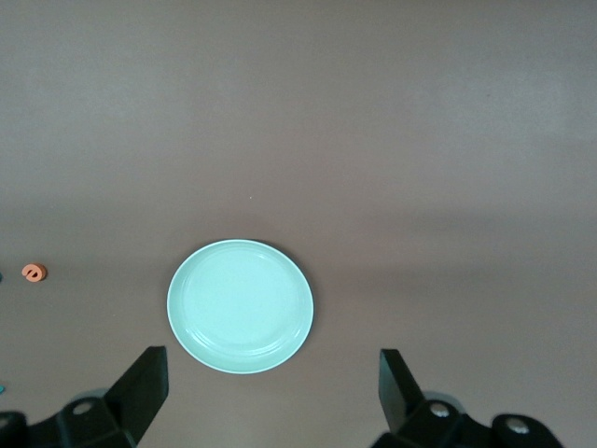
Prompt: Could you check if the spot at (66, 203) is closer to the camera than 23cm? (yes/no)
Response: No.

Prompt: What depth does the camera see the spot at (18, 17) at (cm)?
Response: About 42.7cm from the camera.

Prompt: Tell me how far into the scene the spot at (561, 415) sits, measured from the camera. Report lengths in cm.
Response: The spot at (561, 415) sits about 55.6cm away.

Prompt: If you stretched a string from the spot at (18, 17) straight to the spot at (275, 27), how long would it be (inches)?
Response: The distance is about 12.0in.

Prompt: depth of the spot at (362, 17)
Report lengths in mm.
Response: The spot at (362, 17) sits about 431mm away.

